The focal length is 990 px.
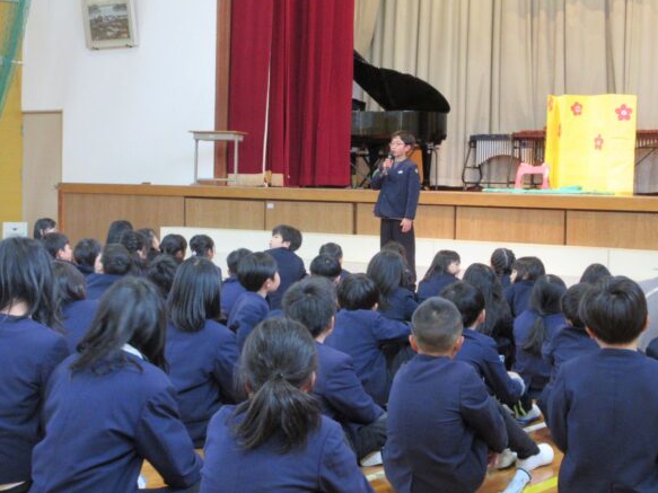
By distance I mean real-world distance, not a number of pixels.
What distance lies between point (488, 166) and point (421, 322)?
379 inches

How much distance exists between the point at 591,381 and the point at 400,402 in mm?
601

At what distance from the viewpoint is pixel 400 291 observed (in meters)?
4.26

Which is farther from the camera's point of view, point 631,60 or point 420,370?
point 631,60

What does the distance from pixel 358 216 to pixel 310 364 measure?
23.2 ft

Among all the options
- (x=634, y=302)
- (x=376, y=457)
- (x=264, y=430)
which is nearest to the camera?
(x=264, y=430)

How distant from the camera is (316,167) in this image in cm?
1071

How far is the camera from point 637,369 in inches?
110

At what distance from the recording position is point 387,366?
3.94 m

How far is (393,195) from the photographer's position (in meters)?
7.05

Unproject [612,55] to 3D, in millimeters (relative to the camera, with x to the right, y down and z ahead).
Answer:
(3429, -2309, 11814)

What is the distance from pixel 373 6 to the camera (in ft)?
43.0

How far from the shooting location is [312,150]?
422 inches

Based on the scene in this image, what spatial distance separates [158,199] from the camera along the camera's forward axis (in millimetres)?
10368

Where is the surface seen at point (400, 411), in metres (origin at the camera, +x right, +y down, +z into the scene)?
(0.22, 0.51, 3.10)

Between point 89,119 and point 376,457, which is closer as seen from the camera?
point 376,457

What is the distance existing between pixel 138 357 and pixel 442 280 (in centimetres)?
238

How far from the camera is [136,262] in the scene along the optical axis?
492 centimetres

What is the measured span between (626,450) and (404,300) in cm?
157

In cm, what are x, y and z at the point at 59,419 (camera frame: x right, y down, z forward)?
(-67, 43, 252)

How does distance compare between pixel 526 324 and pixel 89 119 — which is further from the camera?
pixel 89 119

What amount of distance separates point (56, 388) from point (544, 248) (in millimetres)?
5991

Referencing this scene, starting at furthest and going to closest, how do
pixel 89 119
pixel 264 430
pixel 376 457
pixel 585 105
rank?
pixel 89 119, pixel 585 105, pixel 376 457, pixel 264 430
